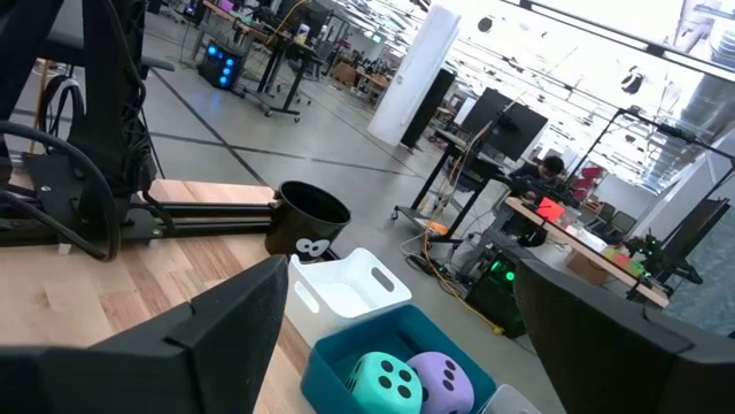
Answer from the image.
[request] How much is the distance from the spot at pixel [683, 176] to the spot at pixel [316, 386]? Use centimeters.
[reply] 561.3 centimetres
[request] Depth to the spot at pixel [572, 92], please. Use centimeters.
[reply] 516.5 centimetres
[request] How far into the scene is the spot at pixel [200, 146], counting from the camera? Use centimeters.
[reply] 312.9 centimetres
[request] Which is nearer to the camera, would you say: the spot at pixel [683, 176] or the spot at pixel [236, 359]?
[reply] The spot at pixel [236, 359]
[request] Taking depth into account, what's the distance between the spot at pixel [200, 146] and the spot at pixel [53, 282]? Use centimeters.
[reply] 296.0 centimetres
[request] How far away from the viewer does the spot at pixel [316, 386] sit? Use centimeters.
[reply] 44.4 centimetres
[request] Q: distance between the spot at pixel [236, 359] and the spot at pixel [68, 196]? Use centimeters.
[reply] 59.8 centimetres
